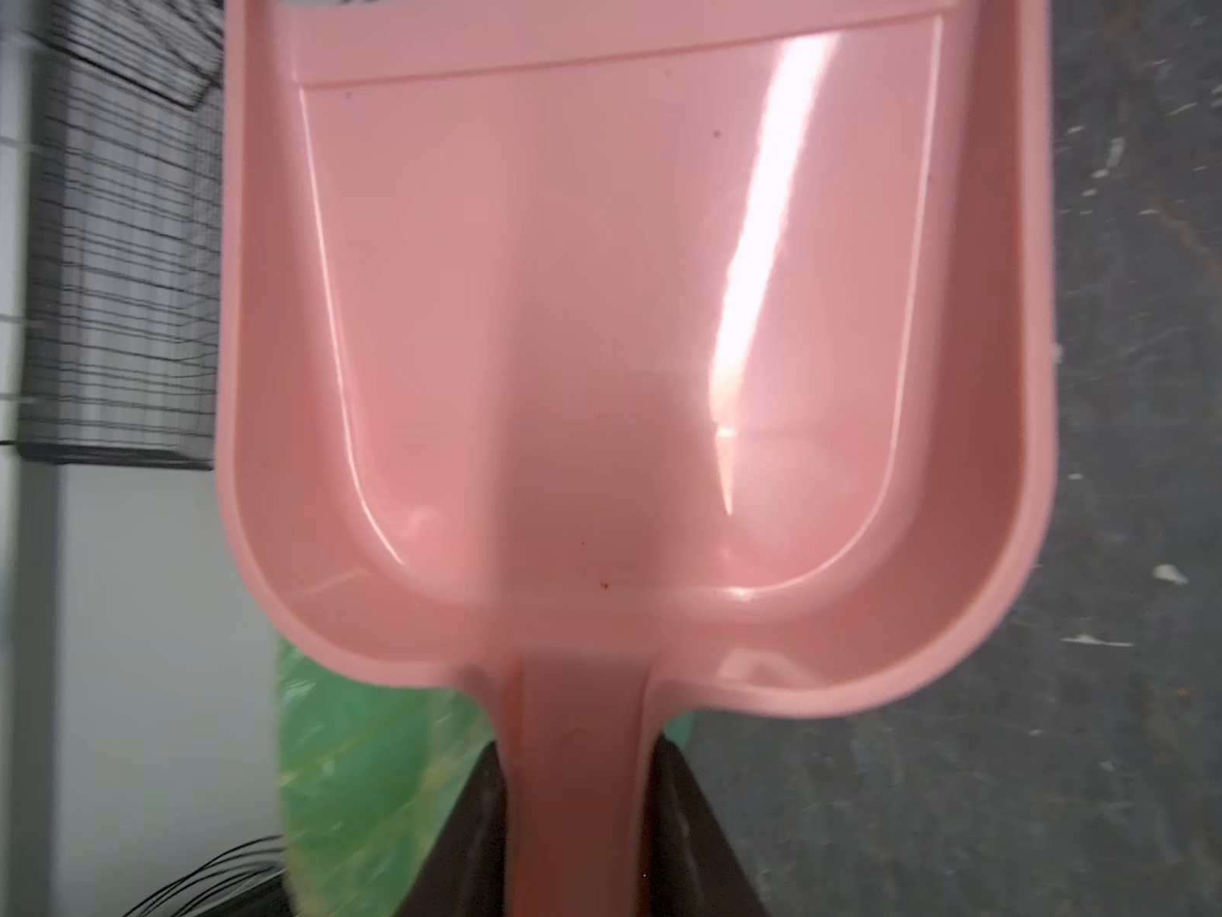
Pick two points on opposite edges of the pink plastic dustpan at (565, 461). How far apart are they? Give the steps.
Physical span ~ 13.5 cm
Endpoints: (218, 461), (1053, 461)
Apparent span = 1053 - 218 = 835 px
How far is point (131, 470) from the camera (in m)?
0.443
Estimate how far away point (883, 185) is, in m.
0.096
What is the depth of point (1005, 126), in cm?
8.5
